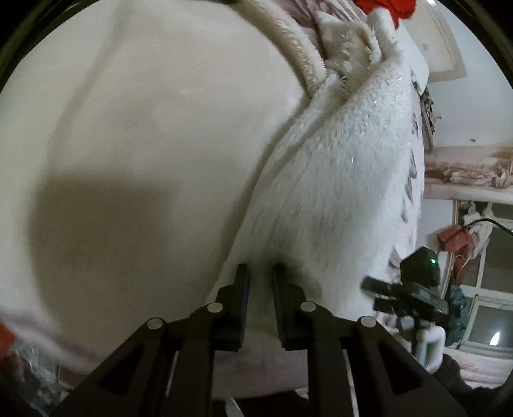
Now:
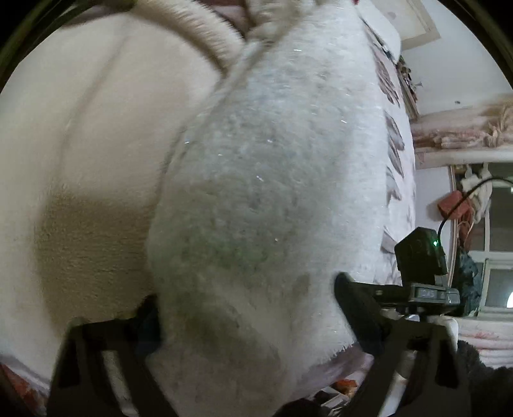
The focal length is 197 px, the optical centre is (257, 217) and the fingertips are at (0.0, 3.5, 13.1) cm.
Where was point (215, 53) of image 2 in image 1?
[305, 73]
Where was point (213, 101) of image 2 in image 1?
[311, 117]
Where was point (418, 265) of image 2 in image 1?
[418, 275]
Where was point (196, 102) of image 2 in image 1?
[290, 109]
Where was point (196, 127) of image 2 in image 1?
[299, 133]
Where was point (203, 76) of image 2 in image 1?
[295, 89]
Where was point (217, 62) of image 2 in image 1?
[303, 80]
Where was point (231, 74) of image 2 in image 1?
[317, 97]
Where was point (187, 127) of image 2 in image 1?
[288, 129]
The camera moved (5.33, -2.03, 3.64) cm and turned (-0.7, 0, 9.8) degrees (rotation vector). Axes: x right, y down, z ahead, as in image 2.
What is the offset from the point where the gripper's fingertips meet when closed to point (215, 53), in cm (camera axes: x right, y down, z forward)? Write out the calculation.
Match in image 1: (305, 73)
Lens distortion: too large to triangulate
Estimated depth ≈ 11.1 cm
Right of the camera ≈ -3.2 cm
Down from the camera ≈ -12.8 cm
Offset = (right, down, depth) - fingertips = (-3.2, -12.8, 11.1) - (0.0, 3.5, 13.1) = (-3.2, -16.3, -2.0) cm
Would the fingertips close on that exact spot? no
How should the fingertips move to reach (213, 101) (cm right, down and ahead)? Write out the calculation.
Match in image 1: (311, 117)
Lens distortion: too large to triangulate
Estimated depth ≈ 11.9 cm
Right of the camera ≈ -3.1 cm
Down from the camera ≈ -8.2 cm
Offset = (right, down, depth) - fingertips = (-3.1, -8.2, 11.9) - (0.0, 3.5, 13.1) = (-3.1, -11.7, -1.2) cm
Would the fingertips close on that exact spot? no
